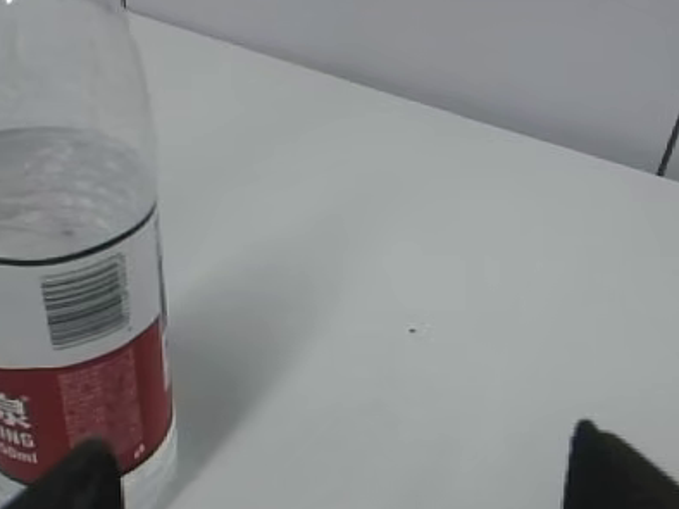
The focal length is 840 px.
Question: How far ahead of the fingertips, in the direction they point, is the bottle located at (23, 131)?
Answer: Close to 0.10 metres.

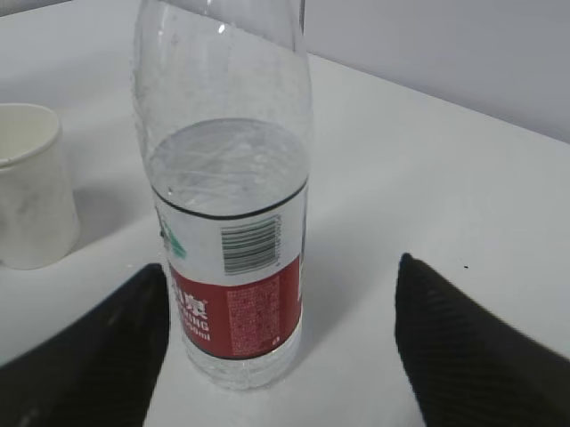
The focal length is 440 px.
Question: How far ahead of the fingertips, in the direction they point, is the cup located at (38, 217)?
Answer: Close to 0.14 metres.

